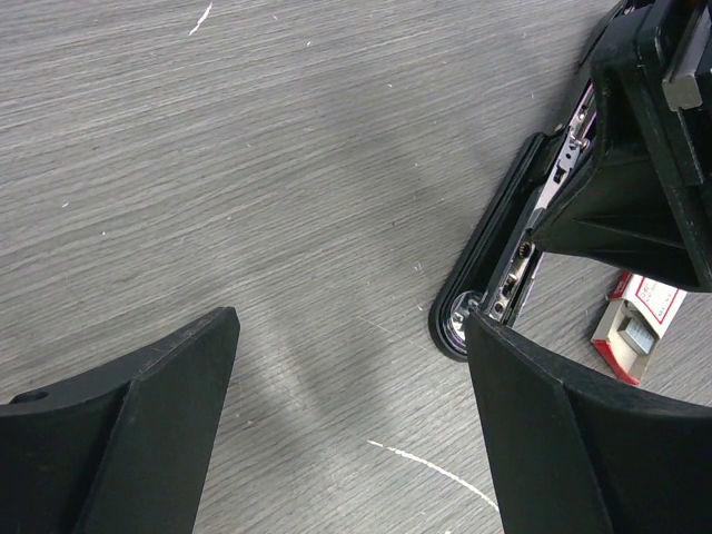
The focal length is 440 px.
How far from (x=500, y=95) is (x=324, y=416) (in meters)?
0.230

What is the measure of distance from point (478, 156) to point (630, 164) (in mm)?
133

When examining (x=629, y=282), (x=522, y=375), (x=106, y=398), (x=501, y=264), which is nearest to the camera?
(x=106, y=398)

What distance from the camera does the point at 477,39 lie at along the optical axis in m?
0.293

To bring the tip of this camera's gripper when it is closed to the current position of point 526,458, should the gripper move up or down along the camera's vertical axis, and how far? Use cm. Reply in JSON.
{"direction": "down", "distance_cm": 2.5}

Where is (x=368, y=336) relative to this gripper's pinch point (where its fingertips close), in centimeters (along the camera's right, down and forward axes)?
(0.9, 1.9, 7.9)

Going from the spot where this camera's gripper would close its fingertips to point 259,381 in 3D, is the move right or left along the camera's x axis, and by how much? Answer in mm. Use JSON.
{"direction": "left", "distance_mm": 44}

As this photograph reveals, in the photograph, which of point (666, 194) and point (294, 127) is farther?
point (294, 127)

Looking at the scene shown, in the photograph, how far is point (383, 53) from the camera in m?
0.271

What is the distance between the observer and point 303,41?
25.8 centimetres

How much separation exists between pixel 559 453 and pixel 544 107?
0.274 meters

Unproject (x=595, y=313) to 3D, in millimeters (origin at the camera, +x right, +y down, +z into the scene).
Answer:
(149, 28, 268)

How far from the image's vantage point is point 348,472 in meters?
0.211

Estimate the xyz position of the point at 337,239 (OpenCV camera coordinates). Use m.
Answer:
(-0.010, -0.016, 0.236)

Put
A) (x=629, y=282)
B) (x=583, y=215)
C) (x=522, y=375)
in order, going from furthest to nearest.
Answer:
(x=629, y=282)
(x=583, y=215)
(x=522, y=375)

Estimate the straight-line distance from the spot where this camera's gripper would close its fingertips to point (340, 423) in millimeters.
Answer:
89

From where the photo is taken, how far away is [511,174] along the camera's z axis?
270 mm

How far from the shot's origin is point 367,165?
0.251 meters

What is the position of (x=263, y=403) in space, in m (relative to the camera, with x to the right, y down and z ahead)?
(-0.045, 0.064, 0.208)

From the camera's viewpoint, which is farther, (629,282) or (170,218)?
(629,282)

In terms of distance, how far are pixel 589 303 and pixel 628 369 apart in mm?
46

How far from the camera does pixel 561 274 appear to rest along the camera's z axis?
0.880 feet

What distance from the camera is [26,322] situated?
19.0 cm

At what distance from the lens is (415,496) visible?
0.710 feet

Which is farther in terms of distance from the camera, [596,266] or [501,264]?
[596,266]

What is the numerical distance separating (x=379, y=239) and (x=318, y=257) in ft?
0.119

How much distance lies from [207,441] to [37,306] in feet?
0.424
